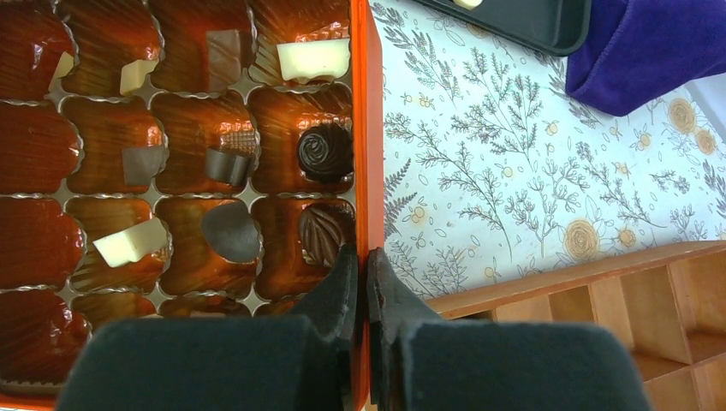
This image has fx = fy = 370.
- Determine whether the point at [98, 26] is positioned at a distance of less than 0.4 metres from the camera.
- yes
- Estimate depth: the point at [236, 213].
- The depth is 0.171 metres.
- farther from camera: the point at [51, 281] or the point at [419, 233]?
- I think the point at [419, 233].
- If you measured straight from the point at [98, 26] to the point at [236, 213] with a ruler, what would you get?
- Somewhere around 0.114 metres.
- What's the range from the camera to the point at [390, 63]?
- 0.309 metres or so.
